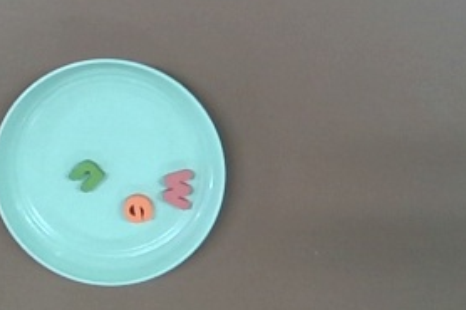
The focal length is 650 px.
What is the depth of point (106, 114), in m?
0.560
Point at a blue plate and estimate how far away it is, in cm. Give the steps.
Pixel: (118, 118)
Edge pixels: (108, 59), (108, 284)
Apparent span = 284 − 59 = 225 px
True span ≈ 19.8 cm
Depth = focal length × true span ÷ apparent span = 650 × 19.8 ÷ 225 = 57.2 cm
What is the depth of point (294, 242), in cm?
57.8
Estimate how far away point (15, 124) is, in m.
0.551
